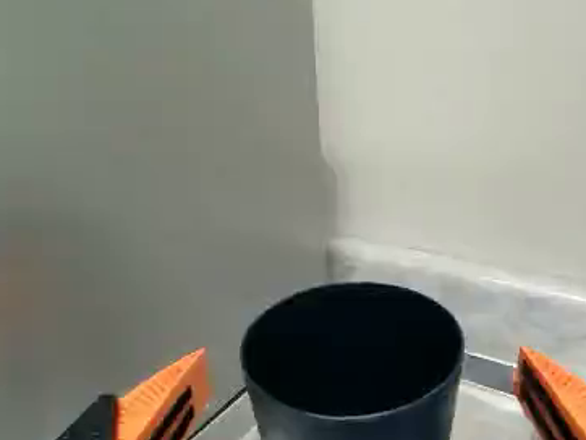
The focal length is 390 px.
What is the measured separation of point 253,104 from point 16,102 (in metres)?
0.14

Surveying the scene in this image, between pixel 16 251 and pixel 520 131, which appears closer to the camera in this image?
pixel 16 251

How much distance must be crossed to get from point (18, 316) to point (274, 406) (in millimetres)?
140

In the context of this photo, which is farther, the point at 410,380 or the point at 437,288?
the point at 437,288

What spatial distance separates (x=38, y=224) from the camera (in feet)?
0.64

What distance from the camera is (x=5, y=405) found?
0.629 ft

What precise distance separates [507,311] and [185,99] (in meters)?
0.31

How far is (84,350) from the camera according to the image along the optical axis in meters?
0.22

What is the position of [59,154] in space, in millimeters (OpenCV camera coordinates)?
(-104, -28, 200)

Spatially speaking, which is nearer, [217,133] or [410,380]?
[410,380]

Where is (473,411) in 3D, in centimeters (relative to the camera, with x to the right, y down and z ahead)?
(15.2, 16.2, 29.0)

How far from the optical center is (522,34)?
11.54 inches

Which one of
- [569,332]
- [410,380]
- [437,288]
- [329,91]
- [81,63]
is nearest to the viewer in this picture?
[410,380]

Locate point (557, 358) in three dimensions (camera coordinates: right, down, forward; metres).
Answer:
(0.240, 0.124, 0.304)

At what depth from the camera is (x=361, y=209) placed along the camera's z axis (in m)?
0.43

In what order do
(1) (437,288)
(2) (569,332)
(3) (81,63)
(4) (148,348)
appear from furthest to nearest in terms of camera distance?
1. (1) (437,288)
2. (2) (569,332)
3. (4) (148,348)
4. (3) (81,63)

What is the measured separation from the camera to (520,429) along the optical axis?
262 millimetres

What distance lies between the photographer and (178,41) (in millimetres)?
241

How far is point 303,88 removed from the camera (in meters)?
0.33

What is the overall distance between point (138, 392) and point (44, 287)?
8.8 centimetres

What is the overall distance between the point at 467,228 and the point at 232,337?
0.24 m

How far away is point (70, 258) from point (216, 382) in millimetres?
146

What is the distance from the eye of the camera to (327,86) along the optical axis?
413mm
